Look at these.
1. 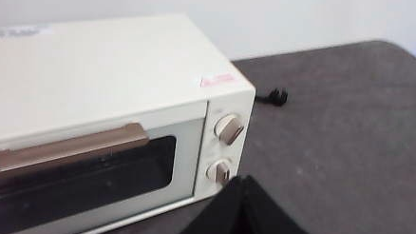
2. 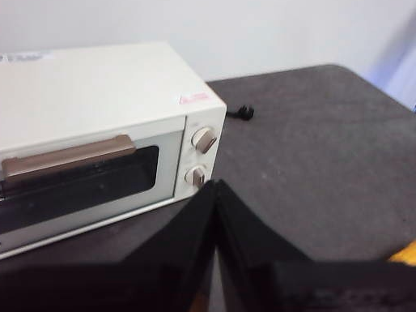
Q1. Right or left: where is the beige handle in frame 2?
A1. left

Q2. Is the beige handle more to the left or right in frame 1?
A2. left

